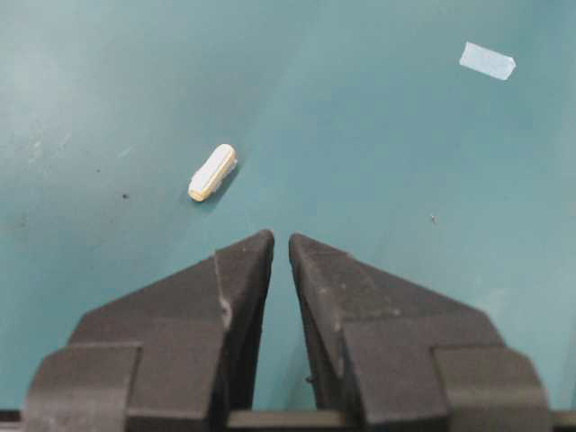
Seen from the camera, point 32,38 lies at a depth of 26.4 cm.
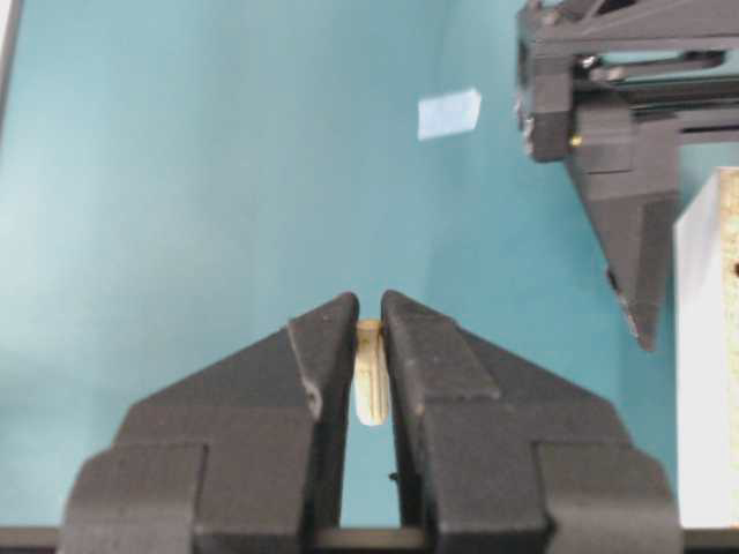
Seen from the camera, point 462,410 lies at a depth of 8.4 cm.
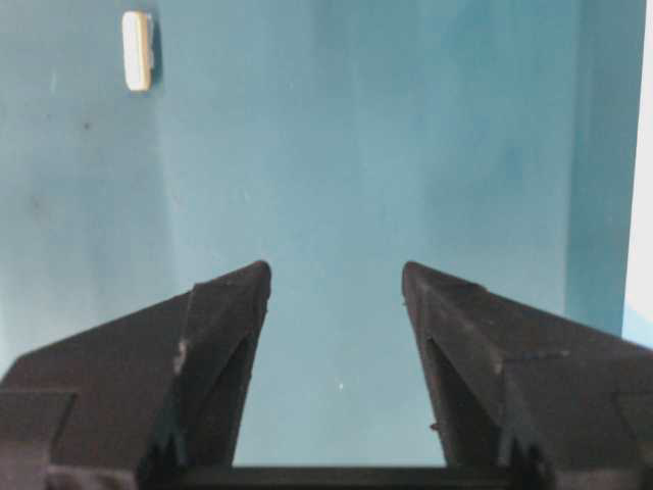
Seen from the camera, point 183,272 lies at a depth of 25.6 cm.
